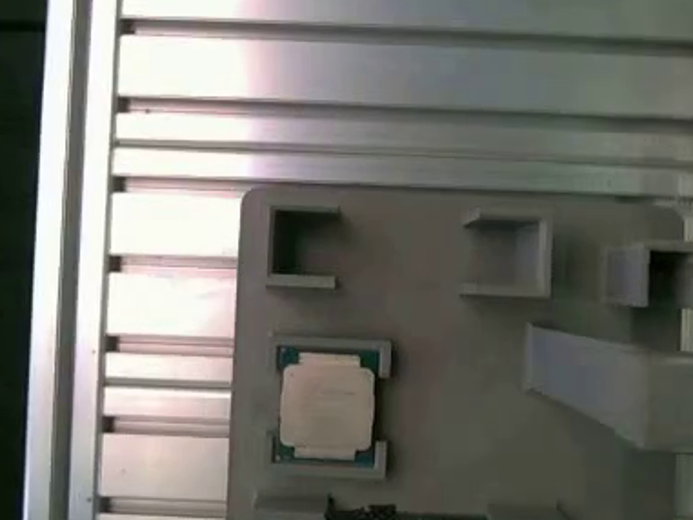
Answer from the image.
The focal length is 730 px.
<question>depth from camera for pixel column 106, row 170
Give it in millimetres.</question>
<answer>356 millimetres</answer>
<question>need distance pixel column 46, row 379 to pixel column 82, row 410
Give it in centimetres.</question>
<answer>2.4 centimetres</answer>
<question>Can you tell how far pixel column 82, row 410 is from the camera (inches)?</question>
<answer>13.9 inches</answer>
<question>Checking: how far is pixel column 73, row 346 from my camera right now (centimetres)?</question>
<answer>35.7 centimetres</answer>
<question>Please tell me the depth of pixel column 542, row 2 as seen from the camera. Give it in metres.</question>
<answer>0.366 metres</answer>
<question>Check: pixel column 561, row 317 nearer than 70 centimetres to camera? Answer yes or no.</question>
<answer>yes</answer>
